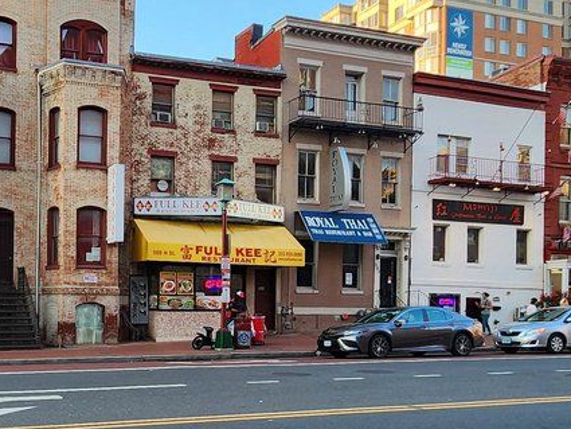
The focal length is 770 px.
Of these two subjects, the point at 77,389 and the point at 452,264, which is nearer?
the point at 77,389

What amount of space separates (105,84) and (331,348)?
35.1ft

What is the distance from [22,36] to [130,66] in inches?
155

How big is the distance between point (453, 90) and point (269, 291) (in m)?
11.9

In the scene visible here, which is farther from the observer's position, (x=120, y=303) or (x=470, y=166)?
(x=470, y=166)

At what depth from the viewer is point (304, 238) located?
29729 mm

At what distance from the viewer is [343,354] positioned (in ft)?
75.1

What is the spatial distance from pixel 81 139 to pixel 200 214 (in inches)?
196

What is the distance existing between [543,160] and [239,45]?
555 inches

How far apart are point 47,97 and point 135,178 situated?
163 inches

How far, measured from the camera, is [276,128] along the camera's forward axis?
2940 centimetres

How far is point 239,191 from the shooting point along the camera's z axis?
28388mm

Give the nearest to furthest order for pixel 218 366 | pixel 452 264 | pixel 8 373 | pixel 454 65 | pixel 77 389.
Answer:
pixel 77 389 < pixel 8 373 < pixel 218 366 < pixel 452 264 < pixel 454 65

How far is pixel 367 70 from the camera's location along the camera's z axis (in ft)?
103

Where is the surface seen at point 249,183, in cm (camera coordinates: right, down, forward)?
(-142, -114, 2862)

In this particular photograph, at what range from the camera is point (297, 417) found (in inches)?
450

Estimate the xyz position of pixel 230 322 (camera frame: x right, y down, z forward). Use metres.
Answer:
(-1.81, 3.34, 24.53)

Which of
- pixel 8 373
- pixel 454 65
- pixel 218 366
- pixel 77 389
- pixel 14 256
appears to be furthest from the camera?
pixel 454 65

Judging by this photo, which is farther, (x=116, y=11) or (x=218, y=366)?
(x=116, y=11)

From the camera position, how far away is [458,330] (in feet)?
80.3

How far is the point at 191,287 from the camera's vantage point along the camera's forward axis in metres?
26.3

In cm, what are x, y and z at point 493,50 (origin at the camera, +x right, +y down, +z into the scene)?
(2063, -1728, 8730)

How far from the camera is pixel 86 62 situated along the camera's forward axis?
2386cm
